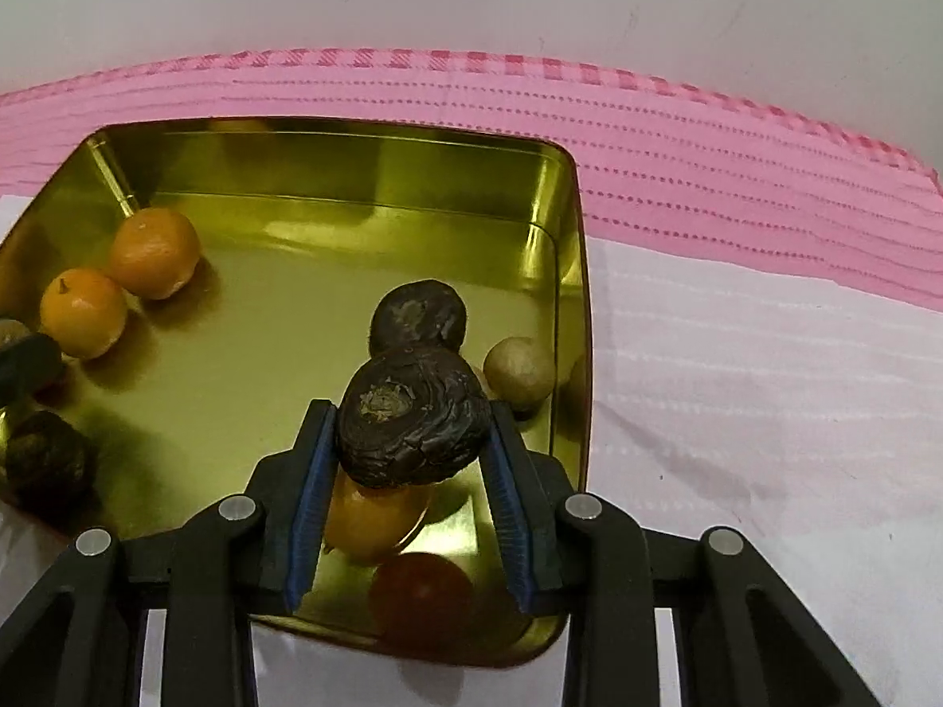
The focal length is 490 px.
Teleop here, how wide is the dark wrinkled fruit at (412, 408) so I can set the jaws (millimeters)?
About 34 millimeters

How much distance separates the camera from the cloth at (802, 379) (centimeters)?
About 16.4 centimeters

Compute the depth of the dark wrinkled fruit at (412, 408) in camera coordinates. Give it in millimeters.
About 106 millimeters

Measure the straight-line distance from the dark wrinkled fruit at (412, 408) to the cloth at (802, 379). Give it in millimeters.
About 185 millimeters

